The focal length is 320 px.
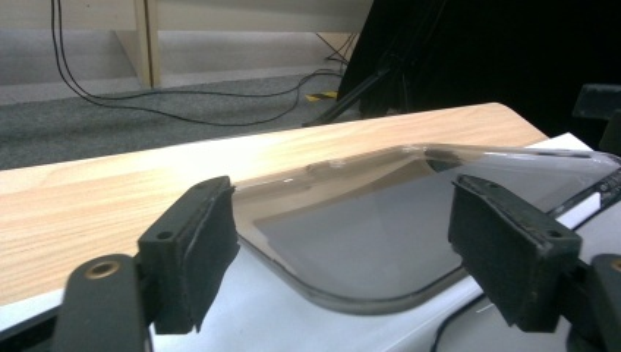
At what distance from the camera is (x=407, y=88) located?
140.0 centimetres

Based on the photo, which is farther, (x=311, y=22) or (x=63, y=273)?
(x=311, y=22)

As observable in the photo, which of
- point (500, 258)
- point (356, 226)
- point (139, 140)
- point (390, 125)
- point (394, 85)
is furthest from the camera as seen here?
point (394, 85)

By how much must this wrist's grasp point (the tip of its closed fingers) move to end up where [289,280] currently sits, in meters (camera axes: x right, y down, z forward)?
(-0.022, 0.051, 0.063)

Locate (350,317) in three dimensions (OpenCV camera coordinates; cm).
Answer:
(2.2, 7.7, 17.3)

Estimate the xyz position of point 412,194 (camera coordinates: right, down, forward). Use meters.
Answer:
(0.086, 0.015, 0.269)

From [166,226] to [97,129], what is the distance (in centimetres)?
124.0

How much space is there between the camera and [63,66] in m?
1.22

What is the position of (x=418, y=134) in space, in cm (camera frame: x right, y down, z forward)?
(12.4, -4.9, 36.9)

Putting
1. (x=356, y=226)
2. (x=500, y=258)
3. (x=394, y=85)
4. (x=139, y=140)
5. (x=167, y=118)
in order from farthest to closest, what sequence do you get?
(x=394, y=85), (x=167, y=118), (x=139, y=140), (x=356, y=226), (x=500, y=258)

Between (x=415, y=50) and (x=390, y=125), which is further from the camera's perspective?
(x=415, y=50)

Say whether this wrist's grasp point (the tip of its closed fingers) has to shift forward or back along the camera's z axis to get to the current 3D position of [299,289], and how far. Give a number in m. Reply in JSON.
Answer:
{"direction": "forward", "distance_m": 0.060}

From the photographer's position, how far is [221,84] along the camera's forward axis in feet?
4.77

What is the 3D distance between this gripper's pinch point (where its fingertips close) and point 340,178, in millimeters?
166

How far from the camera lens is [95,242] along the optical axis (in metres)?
0.18

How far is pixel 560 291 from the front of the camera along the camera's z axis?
0.223 feet

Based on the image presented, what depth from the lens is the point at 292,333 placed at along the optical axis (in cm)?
15.8

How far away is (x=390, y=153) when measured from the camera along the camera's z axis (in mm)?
327

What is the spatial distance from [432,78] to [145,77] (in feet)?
3.85

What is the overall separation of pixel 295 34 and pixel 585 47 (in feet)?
4.74

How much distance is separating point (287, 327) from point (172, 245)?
4.47 inches

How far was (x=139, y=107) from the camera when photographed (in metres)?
1.20

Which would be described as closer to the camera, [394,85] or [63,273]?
[63,273]

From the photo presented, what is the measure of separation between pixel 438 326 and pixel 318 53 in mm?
1896

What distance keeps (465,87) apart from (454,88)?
42 mm

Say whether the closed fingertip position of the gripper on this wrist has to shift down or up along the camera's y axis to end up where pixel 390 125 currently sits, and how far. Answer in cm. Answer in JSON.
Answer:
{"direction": "up", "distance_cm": 6.6}

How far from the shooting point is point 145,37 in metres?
1.14
